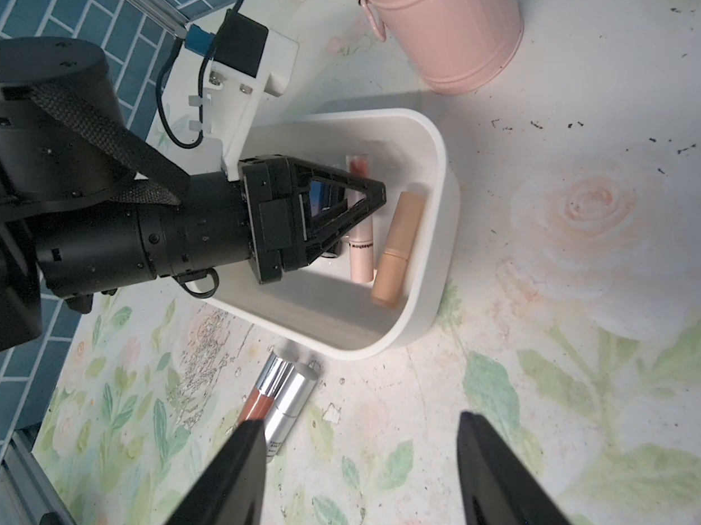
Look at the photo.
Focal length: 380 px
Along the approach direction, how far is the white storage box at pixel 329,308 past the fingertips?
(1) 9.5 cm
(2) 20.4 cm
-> (2) 20.4 cm
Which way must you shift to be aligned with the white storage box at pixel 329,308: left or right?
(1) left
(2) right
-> (1) left
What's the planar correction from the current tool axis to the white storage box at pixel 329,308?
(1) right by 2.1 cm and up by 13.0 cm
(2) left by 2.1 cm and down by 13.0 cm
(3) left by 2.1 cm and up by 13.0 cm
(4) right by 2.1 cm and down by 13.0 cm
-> (2) left by 2.1 cm and down by 13.0 cm
